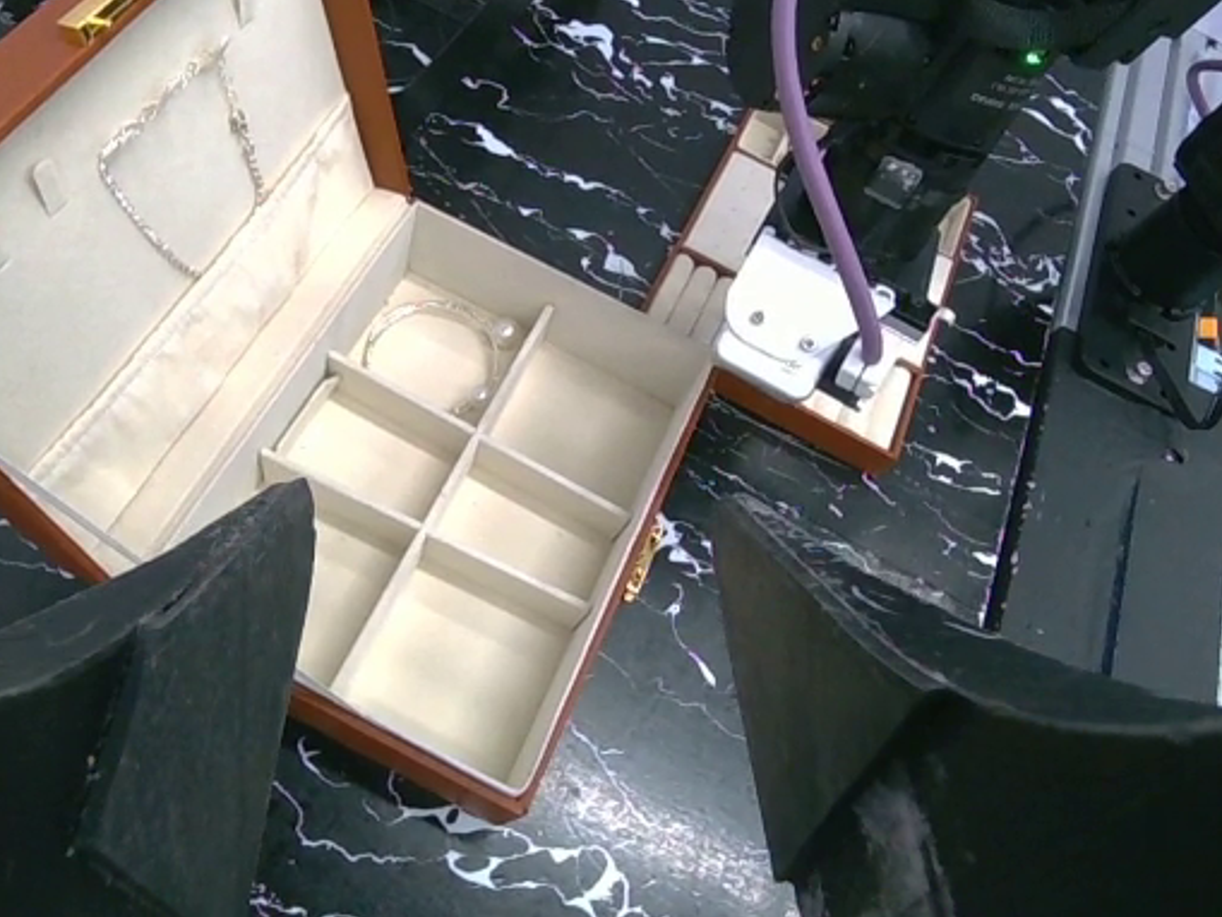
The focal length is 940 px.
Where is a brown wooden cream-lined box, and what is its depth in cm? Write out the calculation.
Position in the image: (123, 342)
Edges: (14, 31), (570, 709)
Apparent size = √((570 − 14)² + (709 − 31)²) = 877 px
True size ≈ 29.1 cm
Distance from the camera = focal length × true size / apparent size = 940 × 29.1 / 877 = 31.2 cm
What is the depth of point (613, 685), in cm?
42.8
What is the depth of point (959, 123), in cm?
34.4
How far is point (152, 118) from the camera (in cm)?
31.1
